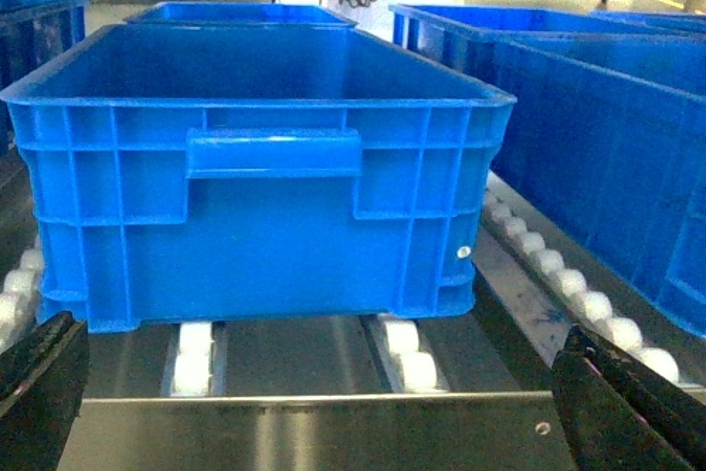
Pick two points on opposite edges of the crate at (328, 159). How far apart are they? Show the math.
Physical size: about 29.3 cm
Edges: (29, 174), (497, 152)
Size in pixels = sqrt((497 - 29)^2 + (174 - 152)^2) = 469 px
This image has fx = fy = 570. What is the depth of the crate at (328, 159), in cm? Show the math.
Depth = focal length * physical size / size in pixels = 570 * 29.3 / 469 = 35.6 cm
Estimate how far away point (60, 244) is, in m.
0.36
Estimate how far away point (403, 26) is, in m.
1.10
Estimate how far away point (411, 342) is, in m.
0.40
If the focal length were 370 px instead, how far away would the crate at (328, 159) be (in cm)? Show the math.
Depth = focal length * physical size / size in pixels = 370 * 29.3 / 469 = 23.1 cm
